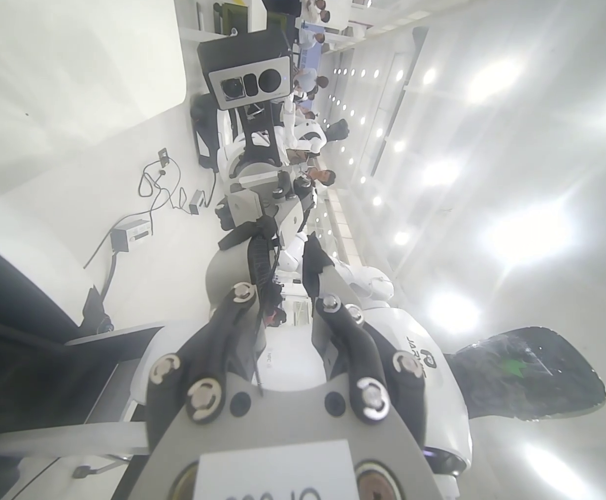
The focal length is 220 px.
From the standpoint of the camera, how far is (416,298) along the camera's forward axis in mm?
5171

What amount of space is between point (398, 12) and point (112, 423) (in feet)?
25.13

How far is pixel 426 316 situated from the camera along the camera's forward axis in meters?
4.93

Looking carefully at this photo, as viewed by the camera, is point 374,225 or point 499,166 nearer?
point 499,166

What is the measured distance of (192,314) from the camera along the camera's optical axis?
8.344 ft

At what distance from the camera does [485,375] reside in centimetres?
48.7

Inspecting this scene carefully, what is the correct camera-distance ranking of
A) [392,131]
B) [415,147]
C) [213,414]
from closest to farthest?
[213,414] < [415,147] < [392,131]

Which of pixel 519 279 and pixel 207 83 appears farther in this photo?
pixel 519 279

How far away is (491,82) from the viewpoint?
3.85 metres

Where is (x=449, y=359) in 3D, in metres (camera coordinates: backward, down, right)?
(-0.553, 0.266, 0.354)

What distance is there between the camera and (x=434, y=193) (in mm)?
4759

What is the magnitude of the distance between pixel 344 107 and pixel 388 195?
3.22 m

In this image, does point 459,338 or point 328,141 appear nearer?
point 328,141

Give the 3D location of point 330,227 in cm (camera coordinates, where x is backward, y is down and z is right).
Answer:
(-699.9, -71.2, 85.1)

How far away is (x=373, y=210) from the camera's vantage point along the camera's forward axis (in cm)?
644.7

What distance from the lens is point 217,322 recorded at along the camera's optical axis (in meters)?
0.08

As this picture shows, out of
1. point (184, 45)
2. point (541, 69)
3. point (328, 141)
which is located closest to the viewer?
point (184, 45)

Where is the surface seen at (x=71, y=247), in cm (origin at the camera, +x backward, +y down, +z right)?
(-94.8, -1.4, -105.3)

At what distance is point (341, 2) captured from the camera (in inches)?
187.45

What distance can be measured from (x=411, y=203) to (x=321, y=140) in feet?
12.46

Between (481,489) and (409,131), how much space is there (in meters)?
6.88

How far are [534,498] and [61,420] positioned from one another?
210.96 inches

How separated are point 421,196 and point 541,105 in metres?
2.10
